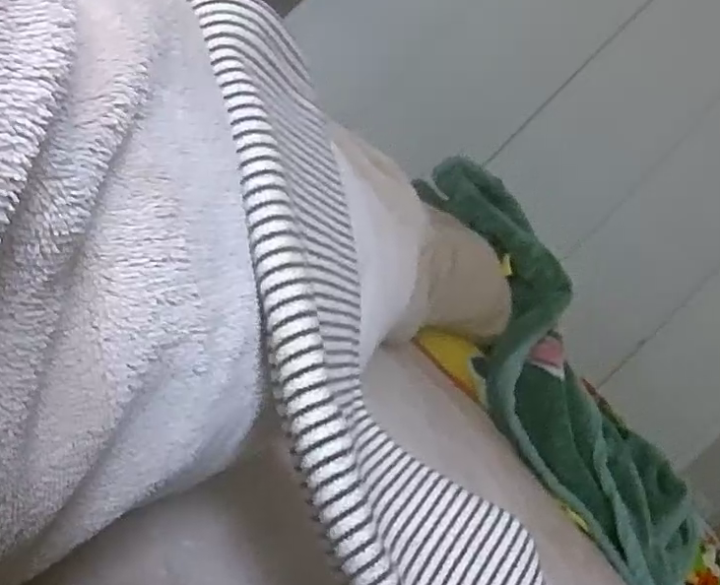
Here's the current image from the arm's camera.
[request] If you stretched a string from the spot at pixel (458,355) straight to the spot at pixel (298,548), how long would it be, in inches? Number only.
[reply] 36.9
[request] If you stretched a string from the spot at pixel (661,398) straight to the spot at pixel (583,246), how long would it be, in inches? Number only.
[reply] 23.4
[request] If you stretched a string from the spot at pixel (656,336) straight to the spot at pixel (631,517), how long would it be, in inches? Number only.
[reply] 57.7
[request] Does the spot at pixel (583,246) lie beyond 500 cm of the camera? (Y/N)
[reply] N.
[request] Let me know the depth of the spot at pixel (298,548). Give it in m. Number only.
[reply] 0.279
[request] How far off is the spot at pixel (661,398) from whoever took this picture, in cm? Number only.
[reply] 241.7
